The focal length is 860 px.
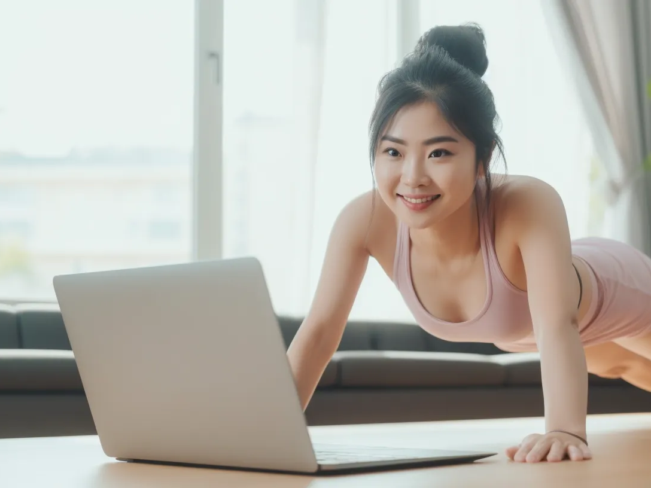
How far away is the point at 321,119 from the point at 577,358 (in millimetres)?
3122

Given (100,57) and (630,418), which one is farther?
(100,57)

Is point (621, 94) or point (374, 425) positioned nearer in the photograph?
point (374, 425)

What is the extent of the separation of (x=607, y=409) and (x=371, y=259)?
131 cm

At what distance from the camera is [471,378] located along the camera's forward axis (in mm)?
3283

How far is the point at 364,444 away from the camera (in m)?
1.09

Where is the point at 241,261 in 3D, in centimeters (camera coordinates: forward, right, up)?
(72, -7, -1)

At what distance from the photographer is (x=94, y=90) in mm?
3935

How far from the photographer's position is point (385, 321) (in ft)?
12.4

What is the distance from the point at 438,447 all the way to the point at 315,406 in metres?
1.91

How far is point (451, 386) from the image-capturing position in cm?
326

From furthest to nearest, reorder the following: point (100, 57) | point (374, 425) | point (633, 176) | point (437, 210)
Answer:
1. point (633, 176)
2. point (100, 57)
3. point (374, 425)
4. point (437, 210)

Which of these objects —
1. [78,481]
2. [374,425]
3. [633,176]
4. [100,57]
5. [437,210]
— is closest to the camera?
[78,481]

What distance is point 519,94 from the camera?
473 cm

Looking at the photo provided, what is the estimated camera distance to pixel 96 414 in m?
0.95

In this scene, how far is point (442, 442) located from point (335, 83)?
334 centimetres

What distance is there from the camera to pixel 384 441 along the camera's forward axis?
1141 millimetres

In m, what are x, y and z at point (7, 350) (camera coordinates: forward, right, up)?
(2.64, -0.97, -0.33)

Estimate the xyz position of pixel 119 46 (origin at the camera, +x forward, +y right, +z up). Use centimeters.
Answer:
(400, -95, 92)

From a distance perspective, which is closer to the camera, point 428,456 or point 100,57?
point 428,456

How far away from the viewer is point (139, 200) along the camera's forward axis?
4.02m

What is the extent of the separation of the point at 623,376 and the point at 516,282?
89 cm

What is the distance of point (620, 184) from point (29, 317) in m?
3.15
